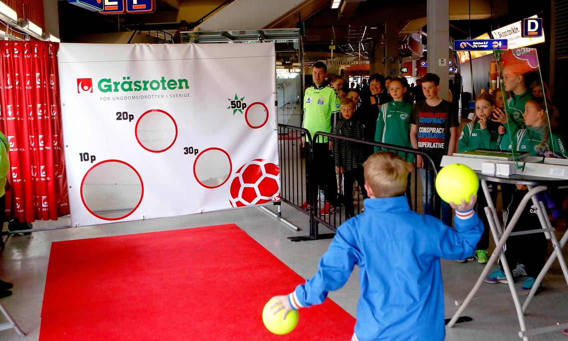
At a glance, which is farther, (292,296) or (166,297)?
(166,297)

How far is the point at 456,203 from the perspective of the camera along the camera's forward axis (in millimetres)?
2148

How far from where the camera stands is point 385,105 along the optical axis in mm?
6042

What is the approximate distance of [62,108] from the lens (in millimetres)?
5620

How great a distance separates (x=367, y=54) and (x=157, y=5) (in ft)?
65.6

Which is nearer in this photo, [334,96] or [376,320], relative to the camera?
[376,320]

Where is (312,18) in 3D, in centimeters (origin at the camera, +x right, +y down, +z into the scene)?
(98, -519, 1974)

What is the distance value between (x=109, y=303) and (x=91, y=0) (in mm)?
4697

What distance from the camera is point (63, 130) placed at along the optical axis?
5.62m

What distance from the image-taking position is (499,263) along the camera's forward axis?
4.74 metres

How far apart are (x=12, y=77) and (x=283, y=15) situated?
910cm

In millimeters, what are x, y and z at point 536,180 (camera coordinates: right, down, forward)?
(1313, 51, 2998)

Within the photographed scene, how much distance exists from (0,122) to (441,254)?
16.9ft

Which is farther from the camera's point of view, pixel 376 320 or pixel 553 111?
pixel 553 111

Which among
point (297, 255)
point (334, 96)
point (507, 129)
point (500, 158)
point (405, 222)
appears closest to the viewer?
point (405, 222)

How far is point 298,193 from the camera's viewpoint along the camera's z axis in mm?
8159

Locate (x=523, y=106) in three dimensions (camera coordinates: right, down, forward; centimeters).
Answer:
(209, -55, 505)

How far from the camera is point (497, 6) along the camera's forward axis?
747 inches

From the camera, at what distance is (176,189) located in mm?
6036

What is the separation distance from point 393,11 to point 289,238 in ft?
48.4

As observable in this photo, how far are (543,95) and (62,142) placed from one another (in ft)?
15.0

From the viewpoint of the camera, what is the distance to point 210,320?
395 cm

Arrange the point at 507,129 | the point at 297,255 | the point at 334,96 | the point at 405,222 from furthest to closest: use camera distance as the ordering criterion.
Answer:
the point at 334,96, the point at 297,255, the point at 507,129, the point at 405,222
